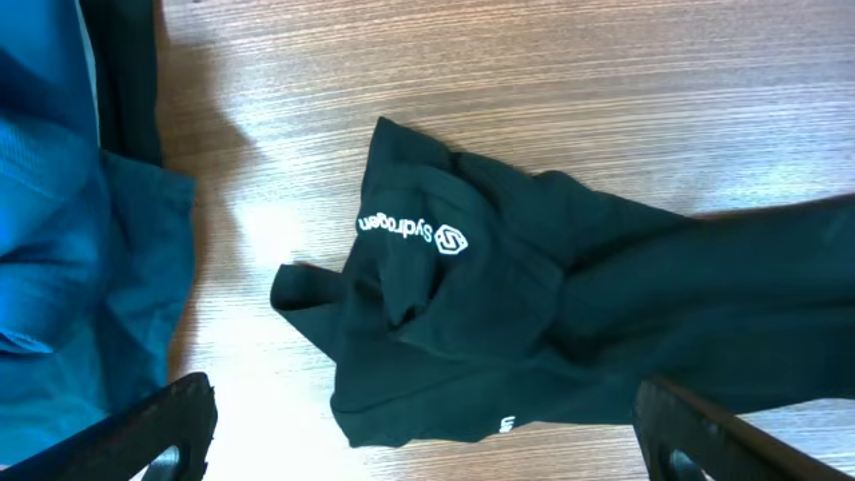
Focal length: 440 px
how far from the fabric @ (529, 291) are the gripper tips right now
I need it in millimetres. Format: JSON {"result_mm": 198}
